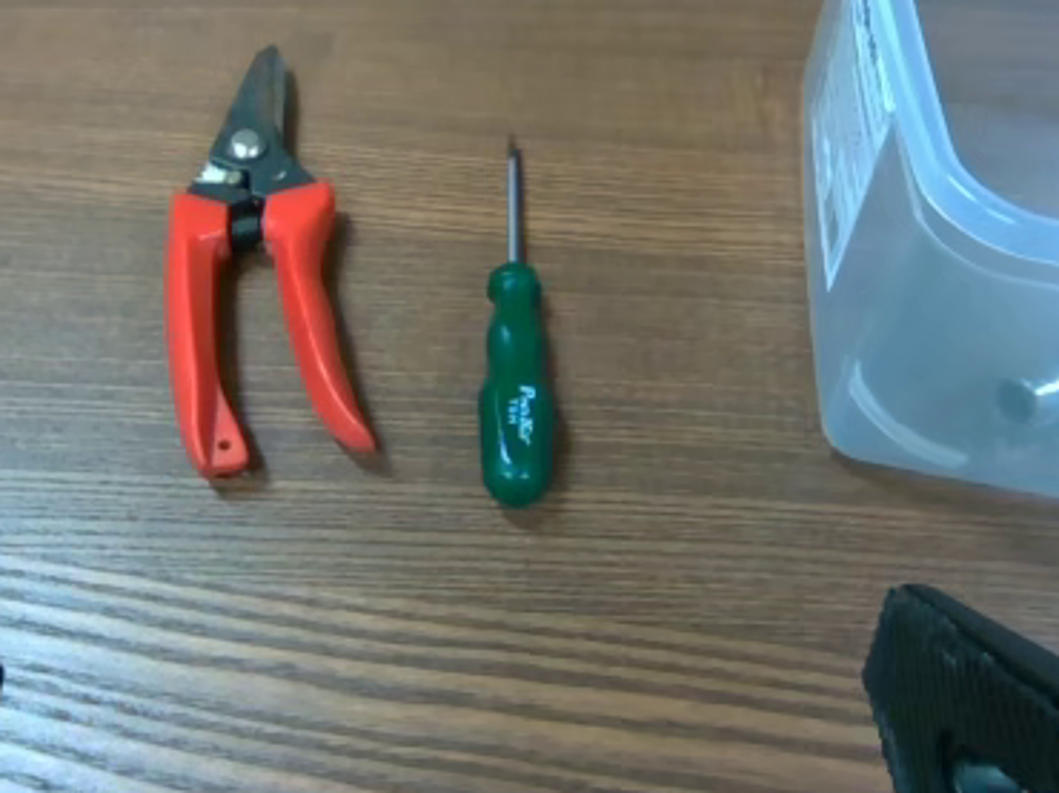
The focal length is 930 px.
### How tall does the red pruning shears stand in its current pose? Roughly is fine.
Roughly 0.02 m

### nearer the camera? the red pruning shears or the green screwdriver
The green screwdriver

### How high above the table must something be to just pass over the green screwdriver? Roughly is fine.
Roughly 0.02 m

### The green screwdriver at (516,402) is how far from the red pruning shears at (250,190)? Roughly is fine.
Roughly 0.11 m

